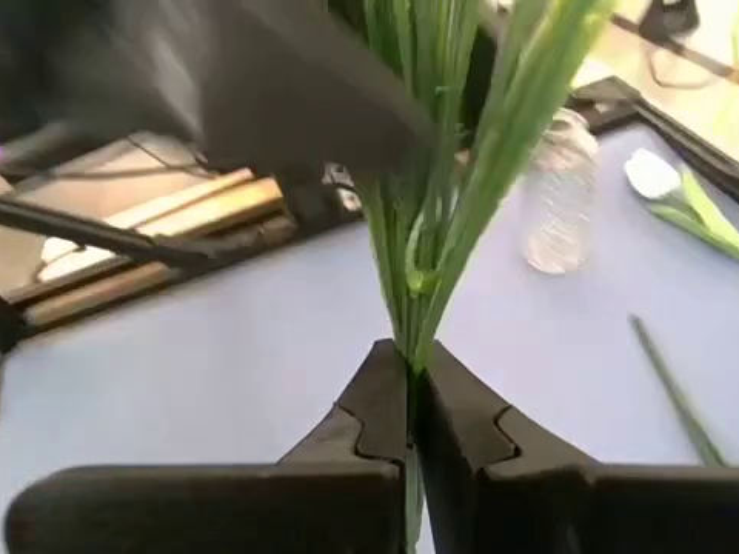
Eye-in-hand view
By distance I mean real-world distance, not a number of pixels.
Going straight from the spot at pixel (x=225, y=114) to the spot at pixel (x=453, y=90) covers 1.6 inches.
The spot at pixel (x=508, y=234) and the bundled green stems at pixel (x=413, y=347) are 16.4 inches apart.
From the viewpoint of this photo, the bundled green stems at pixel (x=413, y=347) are 3.8 inches away.
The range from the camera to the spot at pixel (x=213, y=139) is 2.9 inches.
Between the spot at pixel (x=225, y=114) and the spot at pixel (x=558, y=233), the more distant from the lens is the spot at pixel (x=558, y=233).
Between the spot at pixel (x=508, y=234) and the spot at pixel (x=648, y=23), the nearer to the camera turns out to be the spot at pixel (x=508, y=234).
